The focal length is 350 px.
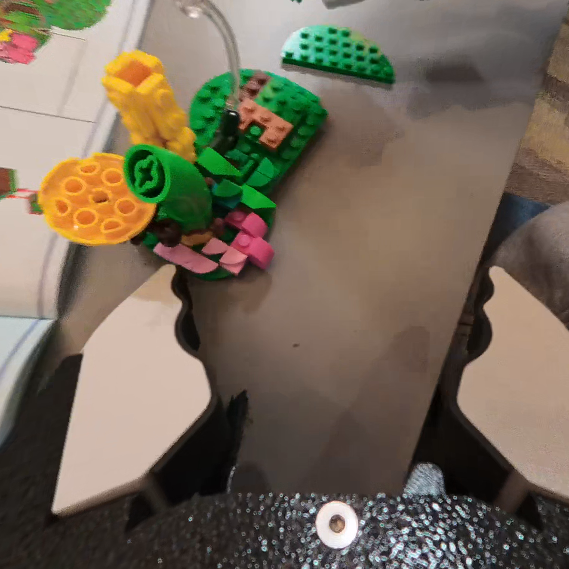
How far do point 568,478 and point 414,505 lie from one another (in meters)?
0.029

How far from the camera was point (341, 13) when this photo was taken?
8.02 inches

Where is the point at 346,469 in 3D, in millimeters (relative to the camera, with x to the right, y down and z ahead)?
(25, 71, 131)

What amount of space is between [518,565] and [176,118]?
12.8cm

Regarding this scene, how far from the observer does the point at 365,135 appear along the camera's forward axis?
179mm

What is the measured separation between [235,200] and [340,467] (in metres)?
0.109

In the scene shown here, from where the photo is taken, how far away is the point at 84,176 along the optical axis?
118mm

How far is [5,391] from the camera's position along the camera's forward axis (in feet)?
0.381

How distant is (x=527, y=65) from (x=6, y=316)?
0.315 m

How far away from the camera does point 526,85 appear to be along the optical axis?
0.678 ft

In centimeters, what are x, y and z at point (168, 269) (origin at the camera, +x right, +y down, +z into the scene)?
(-3.6, -0.5, 12.1)

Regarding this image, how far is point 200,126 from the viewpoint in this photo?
163mm

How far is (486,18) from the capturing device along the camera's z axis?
8.70 inches

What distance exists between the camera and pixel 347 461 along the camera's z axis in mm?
131

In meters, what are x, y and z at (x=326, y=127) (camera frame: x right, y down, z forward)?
(0.024, -0.082, 0.178)

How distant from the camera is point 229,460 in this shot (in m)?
0.128
